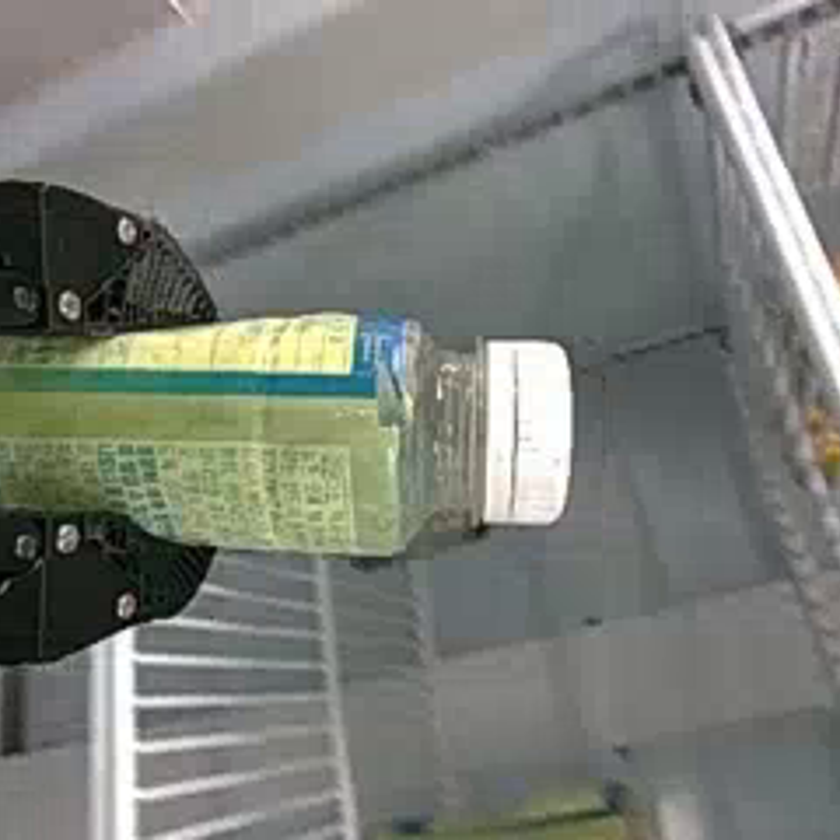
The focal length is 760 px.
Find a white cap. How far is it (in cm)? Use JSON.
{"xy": [526, 369], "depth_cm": 16.1}
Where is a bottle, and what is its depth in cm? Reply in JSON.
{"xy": [309, 432], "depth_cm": 14.6}
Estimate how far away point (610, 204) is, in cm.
41.1
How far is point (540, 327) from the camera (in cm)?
52.5
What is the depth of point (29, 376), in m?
0.149
